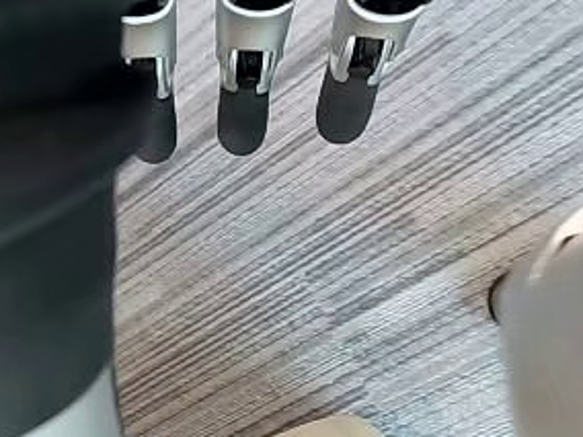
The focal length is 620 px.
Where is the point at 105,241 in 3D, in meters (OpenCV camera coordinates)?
(-0.021, 0.003, 0.068)

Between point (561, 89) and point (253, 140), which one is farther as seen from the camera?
point (561, 89)

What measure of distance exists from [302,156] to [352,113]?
42.0 centimetres

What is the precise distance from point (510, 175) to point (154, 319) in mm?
356

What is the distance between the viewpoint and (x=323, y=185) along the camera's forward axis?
1.910 feet

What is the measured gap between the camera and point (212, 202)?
615mm

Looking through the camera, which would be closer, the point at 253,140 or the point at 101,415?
the point at 101,415

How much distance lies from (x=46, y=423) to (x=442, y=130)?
520 millimetres

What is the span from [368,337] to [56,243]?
51.8 cm

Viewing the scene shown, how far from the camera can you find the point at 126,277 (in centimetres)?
64.0

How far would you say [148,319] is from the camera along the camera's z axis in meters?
0.628

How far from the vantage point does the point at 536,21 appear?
537 millimetres

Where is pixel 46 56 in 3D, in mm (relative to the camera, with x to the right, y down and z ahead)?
(-22, -14, 52)

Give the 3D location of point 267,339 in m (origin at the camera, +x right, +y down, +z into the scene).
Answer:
(-0.023, 0.114, 0.587)

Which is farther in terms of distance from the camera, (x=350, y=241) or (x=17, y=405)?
(x=350, y=241)

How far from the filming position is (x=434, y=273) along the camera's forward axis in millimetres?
548

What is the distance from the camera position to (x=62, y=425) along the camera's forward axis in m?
0.068

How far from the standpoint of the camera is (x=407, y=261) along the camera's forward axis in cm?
55.4

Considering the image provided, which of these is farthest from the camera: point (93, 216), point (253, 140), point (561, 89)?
point (561, 89)

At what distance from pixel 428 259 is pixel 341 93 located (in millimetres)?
403

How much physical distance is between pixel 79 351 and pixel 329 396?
20.54 inches

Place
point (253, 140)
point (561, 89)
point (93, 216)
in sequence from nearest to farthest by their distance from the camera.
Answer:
1. point (93, 216)
2. point (253, 140)
3. point (561, 89)

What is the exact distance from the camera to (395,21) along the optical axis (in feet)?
0.454
